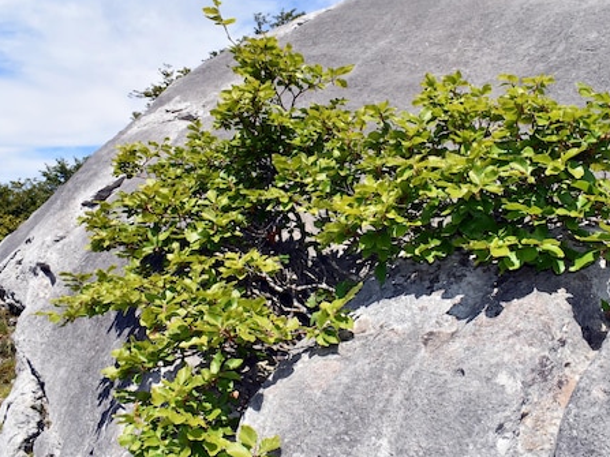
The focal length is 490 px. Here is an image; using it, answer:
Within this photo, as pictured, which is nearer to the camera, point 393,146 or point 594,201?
point 594,201

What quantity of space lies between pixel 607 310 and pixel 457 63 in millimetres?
5036

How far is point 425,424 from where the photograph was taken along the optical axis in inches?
98.7

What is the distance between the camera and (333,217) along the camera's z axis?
3.91 m

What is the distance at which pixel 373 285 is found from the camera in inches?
139

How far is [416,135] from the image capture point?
3.31m

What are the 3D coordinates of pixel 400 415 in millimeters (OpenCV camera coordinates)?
(522, 1018, 2615)

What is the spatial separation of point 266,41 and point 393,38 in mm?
4369

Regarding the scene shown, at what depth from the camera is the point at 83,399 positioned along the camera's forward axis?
5.13 m

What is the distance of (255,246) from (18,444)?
13.4 feet

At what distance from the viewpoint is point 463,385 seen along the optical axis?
2516mm

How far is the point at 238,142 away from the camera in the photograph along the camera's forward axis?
4.43 metres

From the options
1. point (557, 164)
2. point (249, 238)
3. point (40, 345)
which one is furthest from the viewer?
point (40, 345)

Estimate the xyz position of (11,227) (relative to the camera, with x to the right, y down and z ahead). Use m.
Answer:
(-10.95, -0.04, 18.94)

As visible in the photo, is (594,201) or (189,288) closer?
(594,201)

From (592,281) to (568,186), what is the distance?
576 mm

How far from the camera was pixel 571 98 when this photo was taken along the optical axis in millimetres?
5434

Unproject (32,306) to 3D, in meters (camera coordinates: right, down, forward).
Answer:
(-3.84, 1.10, 7.10)

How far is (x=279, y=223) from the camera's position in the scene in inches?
172

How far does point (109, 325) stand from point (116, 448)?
1525 mm

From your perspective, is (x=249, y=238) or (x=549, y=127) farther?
(x=249, y=238)

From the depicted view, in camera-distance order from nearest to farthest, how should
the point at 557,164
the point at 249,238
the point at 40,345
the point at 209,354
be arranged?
the point at 557,164, the point at 209,354, the point at 249,238, the point at 40,345

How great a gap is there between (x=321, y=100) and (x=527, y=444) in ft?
18.6
